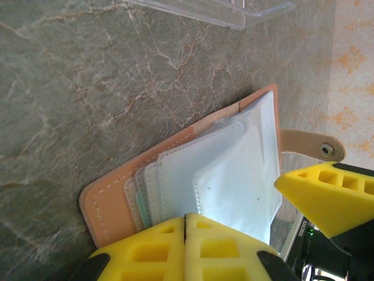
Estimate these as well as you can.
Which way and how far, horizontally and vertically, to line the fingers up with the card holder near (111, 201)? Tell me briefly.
Just 2.5 centimetres left and 2.1 centimetres up.
